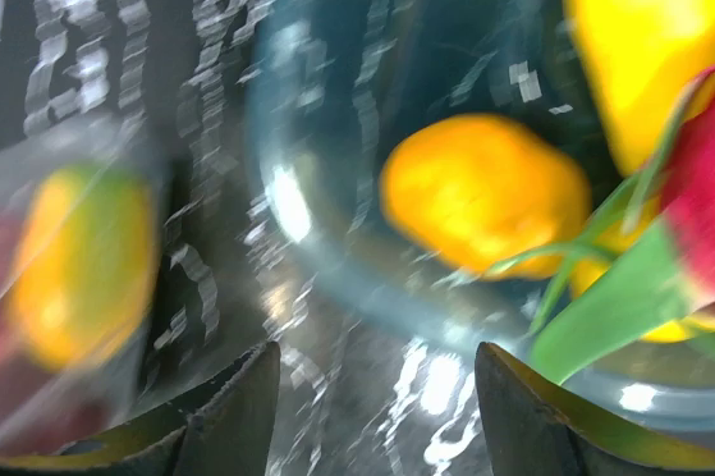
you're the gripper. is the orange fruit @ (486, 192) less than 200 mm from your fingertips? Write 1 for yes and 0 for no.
1
